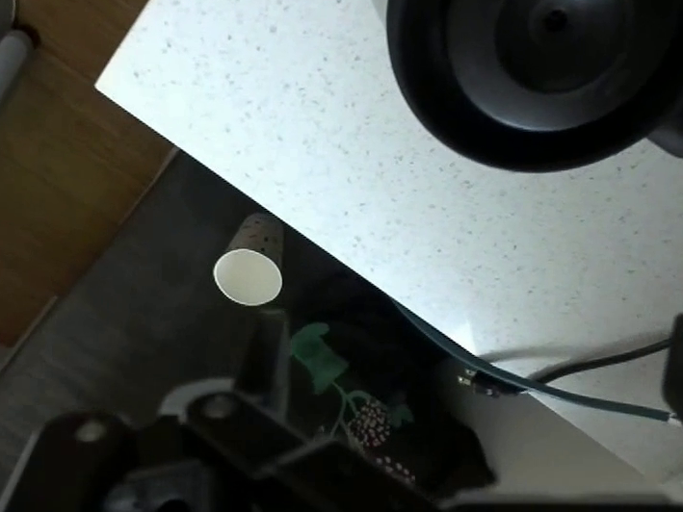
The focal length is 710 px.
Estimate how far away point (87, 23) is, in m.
1.377
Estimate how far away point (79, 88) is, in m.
1.455
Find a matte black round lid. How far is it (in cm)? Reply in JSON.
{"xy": [563, 6], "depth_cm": 27.2}
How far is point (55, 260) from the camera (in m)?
1.710
